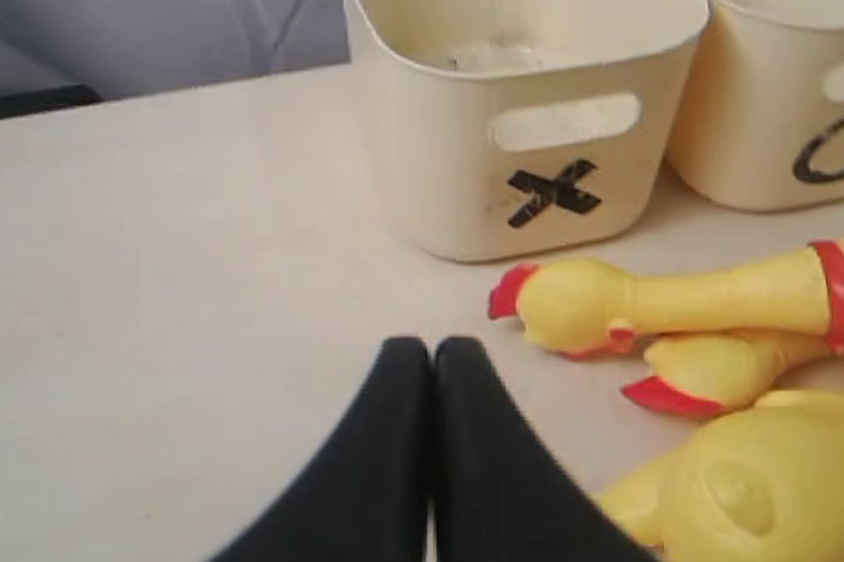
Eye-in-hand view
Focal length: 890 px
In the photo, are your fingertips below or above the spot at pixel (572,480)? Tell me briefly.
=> In the photo, the fingertips are above the spot at pixel (572,480).
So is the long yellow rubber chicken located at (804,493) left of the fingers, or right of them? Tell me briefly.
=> Going by the photo, right.
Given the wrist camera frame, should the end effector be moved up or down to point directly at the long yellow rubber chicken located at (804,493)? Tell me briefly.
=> Camera frame says down.
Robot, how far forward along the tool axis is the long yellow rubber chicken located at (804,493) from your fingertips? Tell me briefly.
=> Estimated 16.5 centimeters.
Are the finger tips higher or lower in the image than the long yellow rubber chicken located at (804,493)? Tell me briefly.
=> In the image, the finger tips appear higher than the long yellow rubber chicken located at (804,493).
